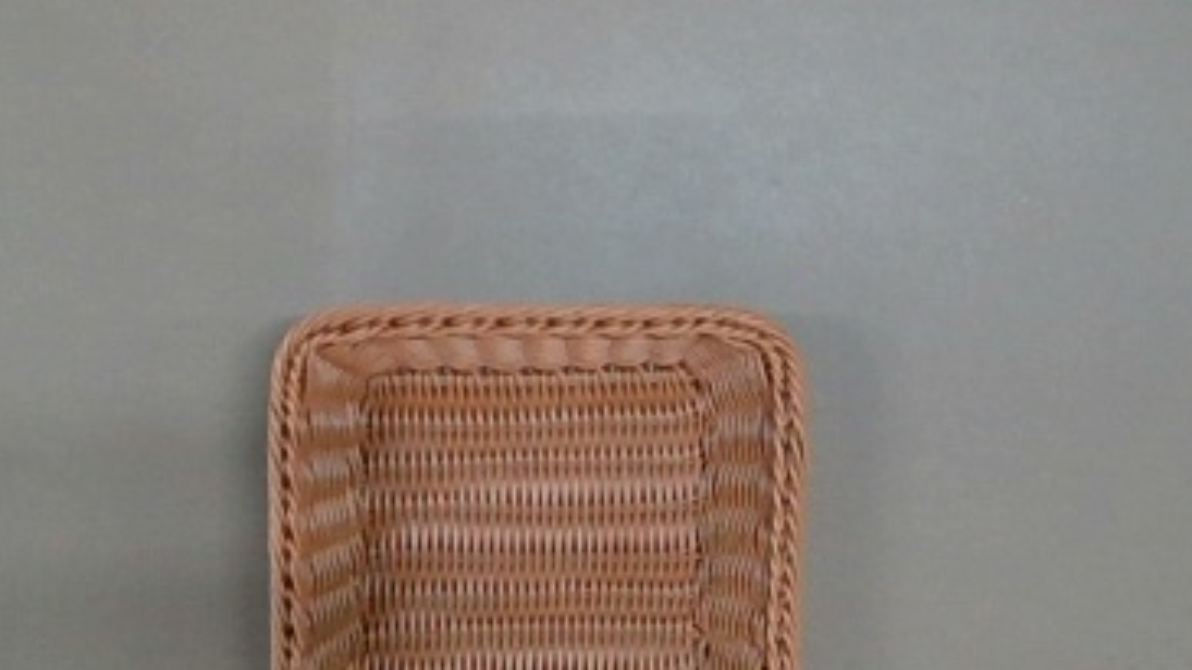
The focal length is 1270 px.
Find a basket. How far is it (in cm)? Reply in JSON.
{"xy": [537, 508], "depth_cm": 63.4}
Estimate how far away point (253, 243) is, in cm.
62.6
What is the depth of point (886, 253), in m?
0.640
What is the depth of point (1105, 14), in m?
0.638
